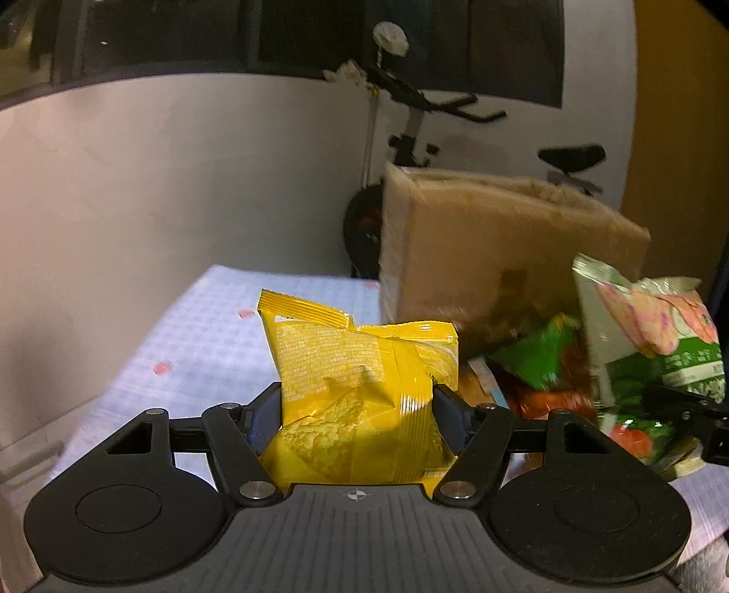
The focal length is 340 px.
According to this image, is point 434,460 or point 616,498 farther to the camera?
point 434,460

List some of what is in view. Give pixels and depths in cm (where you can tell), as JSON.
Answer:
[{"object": "green bag", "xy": [652, 347]}, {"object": "blue checked table", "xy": [205, 347], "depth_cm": 41.3}, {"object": "yellow snack bag", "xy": [360, 392], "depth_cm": 12.6}, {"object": "white wall", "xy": [160, 205], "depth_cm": 91.7}]

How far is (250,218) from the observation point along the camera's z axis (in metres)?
1.203

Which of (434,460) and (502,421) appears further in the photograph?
(434,460)

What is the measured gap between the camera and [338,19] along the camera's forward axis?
47.68 inches

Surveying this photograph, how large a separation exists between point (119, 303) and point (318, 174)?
0.940 meters

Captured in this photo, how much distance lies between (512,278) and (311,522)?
29.9 cm

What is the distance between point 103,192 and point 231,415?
3.463 feet

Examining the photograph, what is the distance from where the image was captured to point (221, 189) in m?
1.067

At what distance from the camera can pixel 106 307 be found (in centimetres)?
86.5

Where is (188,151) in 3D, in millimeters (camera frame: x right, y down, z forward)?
(-564, -508, 924)

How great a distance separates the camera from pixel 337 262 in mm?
1657

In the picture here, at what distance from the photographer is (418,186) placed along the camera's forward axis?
0.274 metres

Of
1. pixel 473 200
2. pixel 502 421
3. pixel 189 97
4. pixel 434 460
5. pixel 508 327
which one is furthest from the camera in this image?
pixel 189 97

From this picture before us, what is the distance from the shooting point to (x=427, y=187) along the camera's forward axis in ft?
0.895

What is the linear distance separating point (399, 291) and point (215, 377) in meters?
0.230

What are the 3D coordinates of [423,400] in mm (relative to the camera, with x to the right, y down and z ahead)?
(23, 35, 124)

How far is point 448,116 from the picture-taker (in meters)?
1.324
